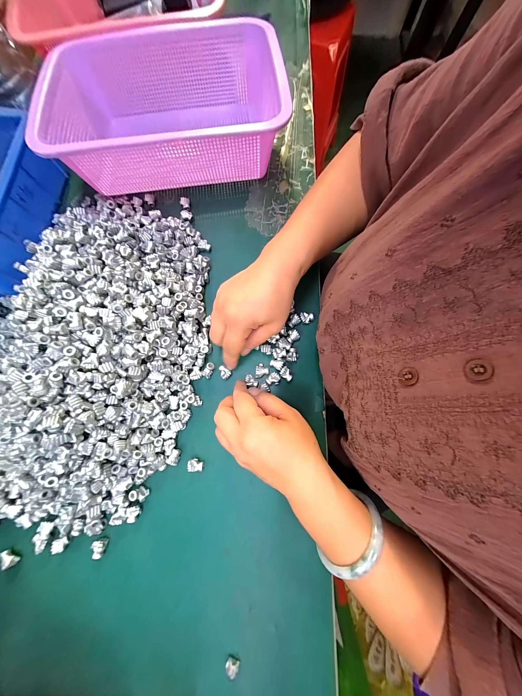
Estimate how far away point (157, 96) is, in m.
0.261
